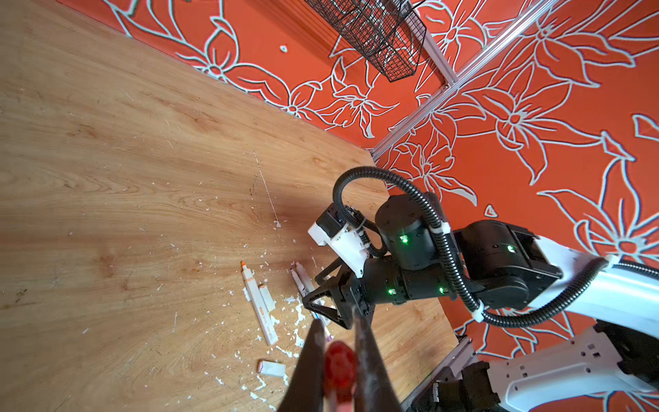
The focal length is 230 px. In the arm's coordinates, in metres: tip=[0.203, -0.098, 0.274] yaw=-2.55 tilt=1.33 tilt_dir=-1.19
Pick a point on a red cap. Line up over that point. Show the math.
Red cap: at (340, 364)
Spot straight below the gripper: (166, 402)
Gap right in the picture ≈ -0.006 m (as if seen from straight overhead; perspective puts the point's pixel right of the landing spot)
Gap up in the picture ≈ -0.013 m (as if seen from straight overhead; perspective puts the point's pixel above the landing spot)
Picture right, in the arm's axes = (cos(yaw), sin(yaw)) = (cos(-2.55), sin(-2.55)) = (-0.830, -0.558)
Picture up, in the arm's axes = (-sin(yaw), cos(yaw)) = (0.558, -0.830)
Move = gap right × picture right + gap up × picture up = -0.006 × (-0.830, -0.558) + (-0.013) × (0.558, -0.830) = (-0.002, 0.014) m
New position = tip + move = (0.203, -0.098) + (-0.002, 0.014) = (0.201, -0.084) m
Length of the move = √((-0.002)² + 0.014²) = 0.014 m
Already lined up (within 0.02 m)? 0.014 < 0.02, so yes
